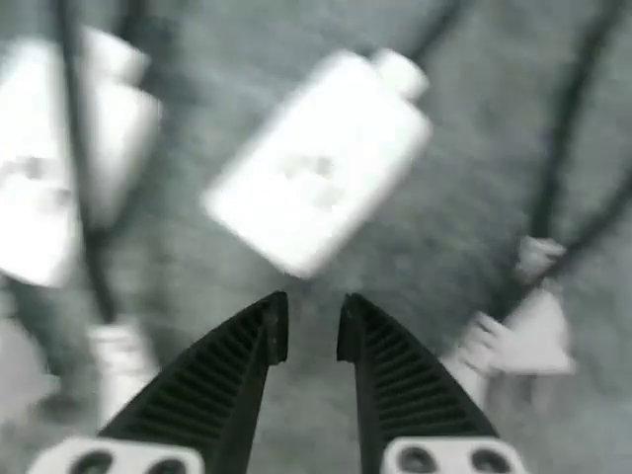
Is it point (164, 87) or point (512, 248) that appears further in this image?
point (512, 248)

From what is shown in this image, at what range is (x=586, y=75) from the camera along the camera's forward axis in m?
0.133

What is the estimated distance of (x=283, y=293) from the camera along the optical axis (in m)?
0.129

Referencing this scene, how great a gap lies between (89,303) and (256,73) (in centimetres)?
7.9

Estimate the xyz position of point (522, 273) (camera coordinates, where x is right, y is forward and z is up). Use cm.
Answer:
(6.2, 14.1, -1.1)

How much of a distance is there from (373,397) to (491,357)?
2.18 inches

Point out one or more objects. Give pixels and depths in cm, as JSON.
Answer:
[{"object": "white socket", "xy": [318, 159], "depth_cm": 10.6}]

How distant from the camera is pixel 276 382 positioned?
0.136 m

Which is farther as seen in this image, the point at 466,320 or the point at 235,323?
the point at 466,320

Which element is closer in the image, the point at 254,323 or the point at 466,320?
the point at 254,323

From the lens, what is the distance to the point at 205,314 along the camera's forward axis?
130 millimetres

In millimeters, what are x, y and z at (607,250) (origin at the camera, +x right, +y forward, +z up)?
(91, 144, -4)

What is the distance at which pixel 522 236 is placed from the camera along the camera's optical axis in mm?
139

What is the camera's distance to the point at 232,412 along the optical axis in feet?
0.284

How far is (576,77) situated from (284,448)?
14.4cm

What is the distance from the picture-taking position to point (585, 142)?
0.448 ft

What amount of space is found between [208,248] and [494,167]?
87mm

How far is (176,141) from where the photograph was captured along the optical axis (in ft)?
0.396
